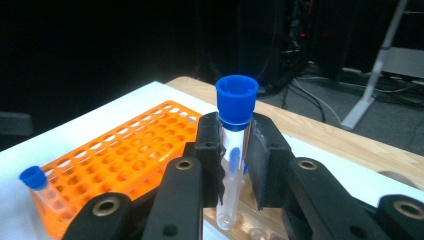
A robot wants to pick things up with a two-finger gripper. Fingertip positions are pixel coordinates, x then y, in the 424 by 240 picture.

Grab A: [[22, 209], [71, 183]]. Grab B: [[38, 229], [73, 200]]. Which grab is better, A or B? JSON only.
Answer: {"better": "A", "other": "misses"}

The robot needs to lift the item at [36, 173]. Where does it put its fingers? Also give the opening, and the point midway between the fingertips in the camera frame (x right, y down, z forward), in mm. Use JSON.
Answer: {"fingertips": [[24, 207], [67, 180]], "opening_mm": 38, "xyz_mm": [-160, 72, 211]}

